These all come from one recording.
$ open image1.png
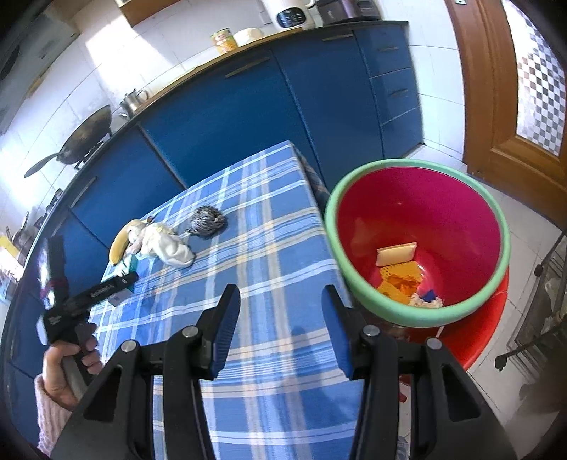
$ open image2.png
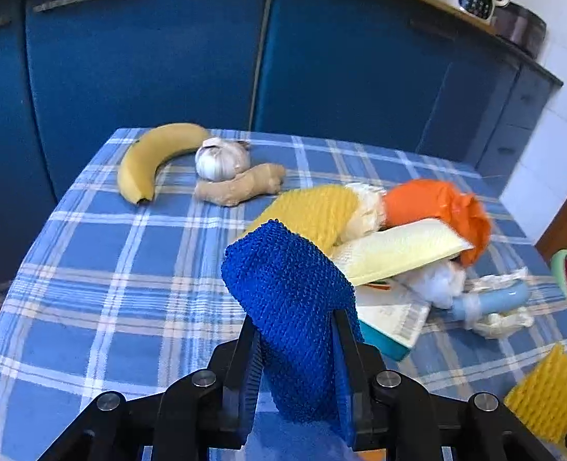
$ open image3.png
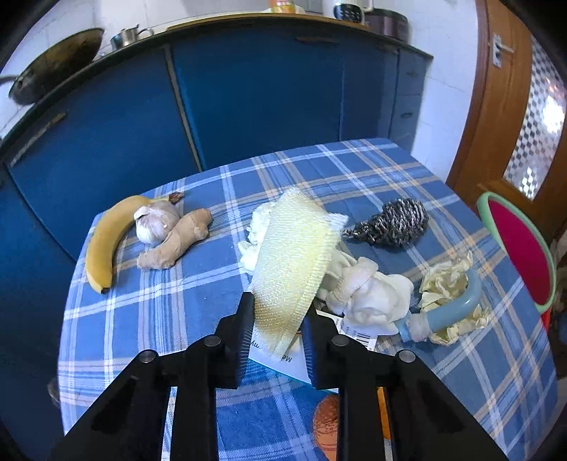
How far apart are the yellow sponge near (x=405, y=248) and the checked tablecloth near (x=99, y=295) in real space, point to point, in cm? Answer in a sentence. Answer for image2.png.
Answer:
As the crow flies, the yellow sponge near (x=405, y=248) to the checked tablecloth near (x=99, y=295) is 21.1 cm.
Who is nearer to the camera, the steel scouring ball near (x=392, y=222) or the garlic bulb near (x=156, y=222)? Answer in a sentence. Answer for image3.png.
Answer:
Of the steel scouring ball near (x=392, y=222) and the garlic bulb near (x=156, y=222), the camera is closer to the steel scouring ball.
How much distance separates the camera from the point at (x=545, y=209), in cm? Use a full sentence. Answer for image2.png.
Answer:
The distance from the camera to the point at (x=545, y=209) comes out to 106.5 cm.
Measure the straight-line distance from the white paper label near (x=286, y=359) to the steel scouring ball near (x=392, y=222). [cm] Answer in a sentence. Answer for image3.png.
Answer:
In the real scene, the white paper label near (x=286, y=359) and the steel scouring ball near (x=392, y=222) are separated by 13.8 cm, point to point.
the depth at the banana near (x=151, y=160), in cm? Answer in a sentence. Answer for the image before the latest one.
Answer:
Along the camera's viewing axis, the banana near (x=151, y=160) is 29.7 cm out.
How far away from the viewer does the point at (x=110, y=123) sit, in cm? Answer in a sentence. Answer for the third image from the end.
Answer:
Relative to the camera, the point at (x=110, y=123) sits at a depth of 62.0 cm.
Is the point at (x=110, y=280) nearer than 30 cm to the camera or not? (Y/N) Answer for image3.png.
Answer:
Y
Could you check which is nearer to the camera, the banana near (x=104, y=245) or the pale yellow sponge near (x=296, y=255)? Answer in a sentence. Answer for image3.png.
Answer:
For the banana near (x=104, y=245) versus the pale yellow sponge near (x=296, y=255), closer to the camera is the pale yellow sponge.
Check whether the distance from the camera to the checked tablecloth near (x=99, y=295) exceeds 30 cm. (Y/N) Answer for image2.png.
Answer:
N
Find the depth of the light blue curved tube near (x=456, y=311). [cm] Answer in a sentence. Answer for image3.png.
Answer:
Along the camera's viewing axis, the light blue curved tube near (x=456, y=311) is 9.9 cm out.
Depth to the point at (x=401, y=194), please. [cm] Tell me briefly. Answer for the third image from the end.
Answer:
The depth of the point at (x=401, y=194) is 32.6 cm.
